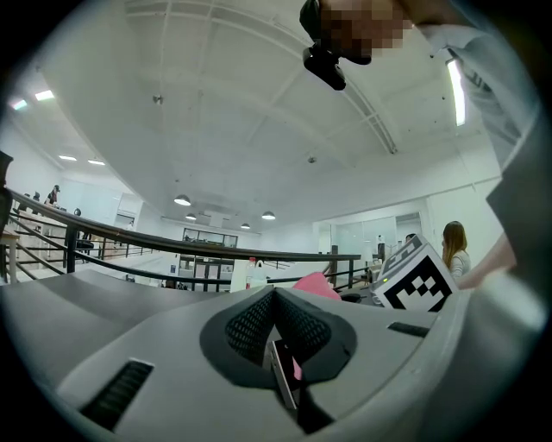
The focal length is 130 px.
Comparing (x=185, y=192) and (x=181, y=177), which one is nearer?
(x=181, y=177)

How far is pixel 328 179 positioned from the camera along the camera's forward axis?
13.199ft

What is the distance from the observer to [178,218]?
20.954 ft

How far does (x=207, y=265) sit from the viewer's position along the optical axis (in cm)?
797.7

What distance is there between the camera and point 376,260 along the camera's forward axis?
1778mm

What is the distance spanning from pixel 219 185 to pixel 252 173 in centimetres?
171.5

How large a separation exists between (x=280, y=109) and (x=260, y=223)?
539.7cm

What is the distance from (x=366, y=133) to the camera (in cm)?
226.0

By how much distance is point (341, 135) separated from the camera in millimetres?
2526

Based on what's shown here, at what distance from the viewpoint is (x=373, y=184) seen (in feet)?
9.176

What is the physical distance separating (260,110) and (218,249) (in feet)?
8.636

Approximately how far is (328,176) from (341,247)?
120.44 inches

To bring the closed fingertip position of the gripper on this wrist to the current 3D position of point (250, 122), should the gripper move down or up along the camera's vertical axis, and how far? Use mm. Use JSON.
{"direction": "up", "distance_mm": 2219}

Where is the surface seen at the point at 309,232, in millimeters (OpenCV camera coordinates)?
(1315, 511, 4911)

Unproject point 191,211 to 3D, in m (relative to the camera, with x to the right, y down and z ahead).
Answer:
(-4.500, -0.451, 6.391)

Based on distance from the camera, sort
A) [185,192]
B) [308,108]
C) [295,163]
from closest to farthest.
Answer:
[308,108], [295,163], [185,192]

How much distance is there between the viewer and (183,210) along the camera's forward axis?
6.235m

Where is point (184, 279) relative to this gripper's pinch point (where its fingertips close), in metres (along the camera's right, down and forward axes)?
(-0.579, 0.324, 0.574)

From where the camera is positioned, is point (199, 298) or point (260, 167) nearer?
point (199, 298)

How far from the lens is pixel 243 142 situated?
3086mm

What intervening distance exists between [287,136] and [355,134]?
159.3 cm

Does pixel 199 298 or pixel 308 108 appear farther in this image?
pixel 308 108

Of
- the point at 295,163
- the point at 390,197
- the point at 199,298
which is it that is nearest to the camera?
the point at 199,298

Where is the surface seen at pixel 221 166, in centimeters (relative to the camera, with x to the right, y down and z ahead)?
(-180.7, -179.3, 404.4)

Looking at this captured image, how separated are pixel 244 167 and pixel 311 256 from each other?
3847 millimetres

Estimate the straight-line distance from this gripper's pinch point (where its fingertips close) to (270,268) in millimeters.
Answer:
6878

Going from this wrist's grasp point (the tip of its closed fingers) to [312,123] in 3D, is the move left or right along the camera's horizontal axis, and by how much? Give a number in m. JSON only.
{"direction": "right", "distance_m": 0.792}
